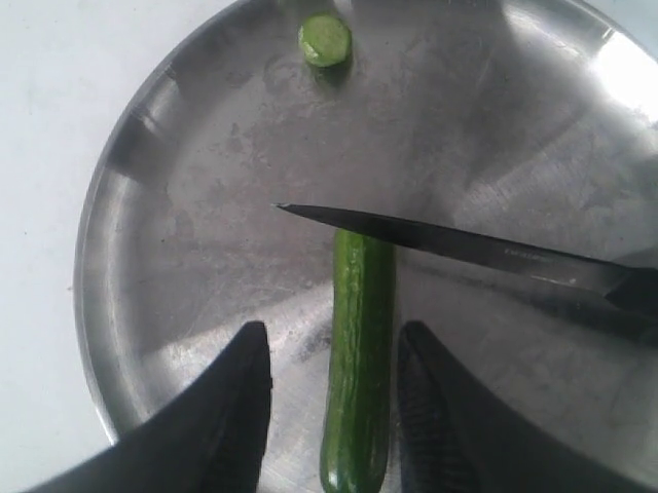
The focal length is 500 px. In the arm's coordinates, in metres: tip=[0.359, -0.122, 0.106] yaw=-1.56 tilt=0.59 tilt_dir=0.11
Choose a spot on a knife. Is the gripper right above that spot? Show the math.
Knife: at (572, 269)
Going straight down, the gripper lands at: (342, 352)
Offset right in the image ≈ 0.081 m
Offset up in the image ≈ 0.029 m
Image right, in the arm's axes = (cos(yaw), sin(yaw)) = (cos(-1.56), sin(-1.56)) = (0.011, -1.000)
Image up, in the arm's axes = (-sin(yaw), cos(yaw)) = (1.000, 0.011)
Move = offset right * image right + offset up * image up = 0.081 * (0.011, -1.000) + 0.029 * (1.000, 0.011) = (0.030, -0.081) m
Goal = tip + move = (0.359, -0.122) + (0.030, -0.081) = (0.389, -0.203) m
Distance to move = sqrt(0.030^2 + (-0.081)^2) = 0.086 m
Lined up (within 0.02 m)? 0.086 >= 0.02, so no
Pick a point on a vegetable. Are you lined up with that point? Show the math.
Vegetable: at (355, 441)
Going straight down, the gripper lands at: (342, 352)
Offset right in the image ≈ 0.005 m
Offset up in the image ≈ -0.028 m
Image right, in the arm's axes = (cos(yaw), sin(yaw)) = (cos(-1.56), sin(-1.56)) = (0.011, -1.000)
Image up, in the arm's axes = (-sin(yaw), cos(yaw)) = (1.000, 0.011)
Move = offset right * image right + offset up * image up = 0.005 * (0.011, -1.000) + (-0.028) * (1.000, 0.011) = (-0.028, -0.005) m
Goal = tip + move = (0.359, -0.122) + (-0.028, -0.005) = (0.331, -0.127) m
Distance to move = sqrt((-0.028)^2 + (-0.005)^2) = 0.028 m
Lined up (within 0.02 m)? 0.028 >= 0.02, so no
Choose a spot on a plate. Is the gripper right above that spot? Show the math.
Plate: at (487, 117)
Going straight down, the gripper lands at: (342, 352)
Offset right in the image ≈ 0.062 m
Offset up in the image ≈ 0.097 m
Image right, in the arm's axes = (cos(yaw), sin(yaw)) = (cos(-1.56), sin(-1.56)) = (0.011, -1.000)
Image up, in the arm's axes = (-sin(yaw), cos(yaw)) = (1.000, 0.011)
Move = offset right * image right + offset up * image up = 0.062 * (0.011, -1.000) + 0.097 * (1.000, 0.011) = (0.098, -0.061) m
Goal = tip + move = (0.359, -0.122) + (0.098, -0.061) = (0.457, -0.183) m
Distance to move = sqrt(0.098^2 + (-0.061)^2) = 0.115 m
Lined up (within 0.02 m)? 0.115 >= 0.02, so no
